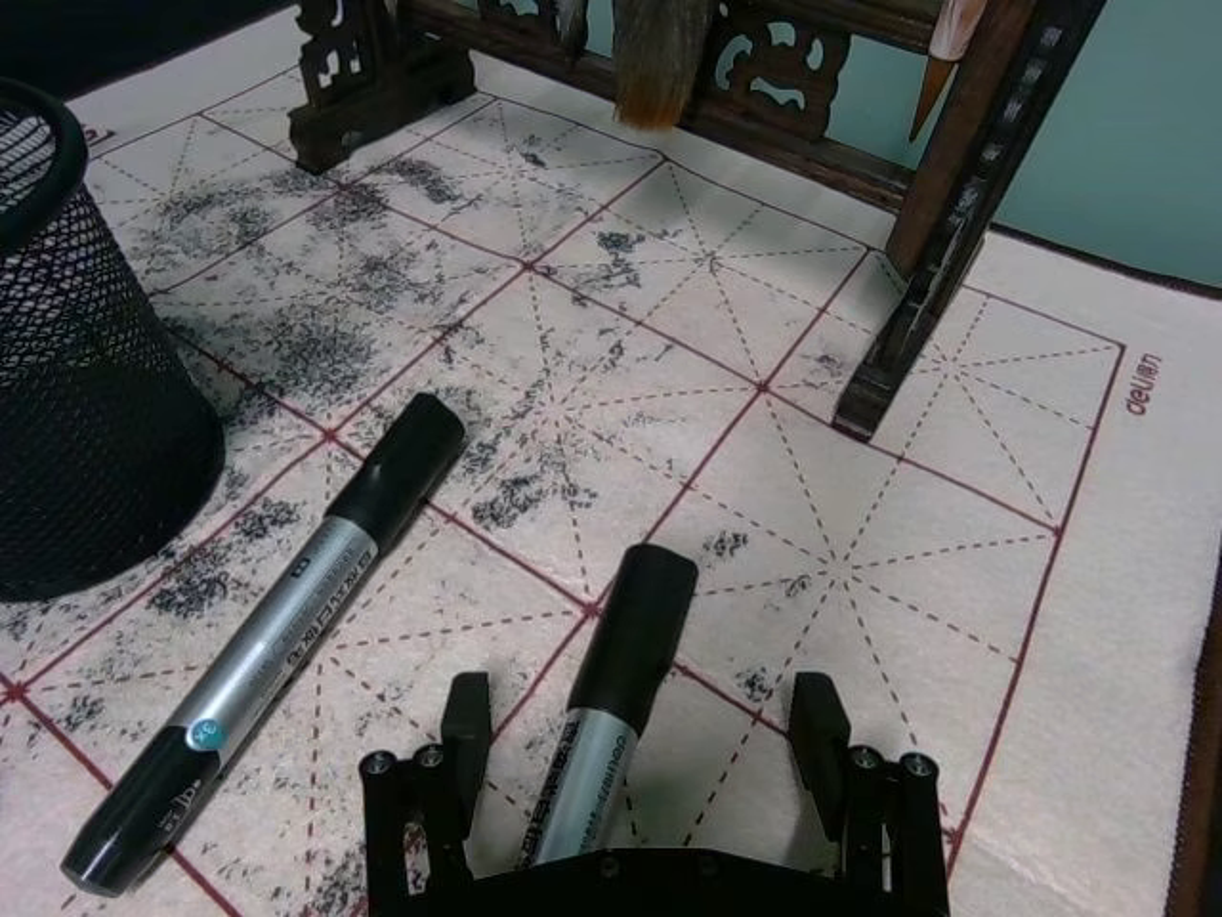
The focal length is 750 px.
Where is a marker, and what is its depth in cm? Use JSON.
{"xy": [142, 812], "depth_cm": 15.0}
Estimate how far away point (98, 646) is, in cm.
18.4
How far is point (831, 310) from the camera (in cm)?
27.4
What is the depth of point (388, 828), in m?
0.122
